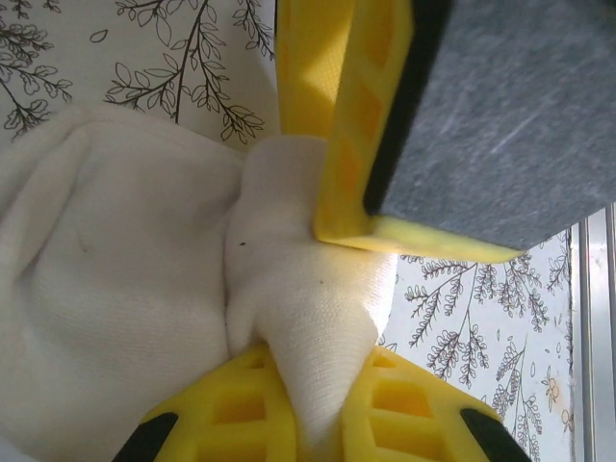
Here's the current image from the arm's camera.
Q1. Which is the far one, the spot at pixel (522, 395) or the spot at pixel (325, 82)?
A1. In terms of distance to the camera, between the spot at pixel (522, 395) and the spot at pixel (325, 82) the larger belongs to the spot at pixel (522, 395).

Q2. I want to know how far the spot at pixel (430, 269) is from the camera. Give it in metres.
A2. The spot at pixel (430, 269) is at a depth of 0.147 m.

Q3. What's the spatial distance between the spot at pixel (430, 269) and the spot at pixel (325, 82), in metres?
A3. The direct distance between the spot at pixel (430, 269) and the spot at pixel (325, 82) works out to 0.086 m.

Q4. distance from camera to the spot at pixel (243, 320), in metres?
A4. The spot at pixel (243, 320) appears at a camera distance of 0.084 m.

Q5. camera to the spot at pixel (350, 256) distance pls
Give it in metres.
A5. The spot at pixel (350, 256) sits 0.080 m from the camera.

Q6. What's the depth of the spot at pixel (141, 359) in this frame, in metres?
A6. The estimated depth of the spot at pixel (141, 359) from the camera is 0.080 m.

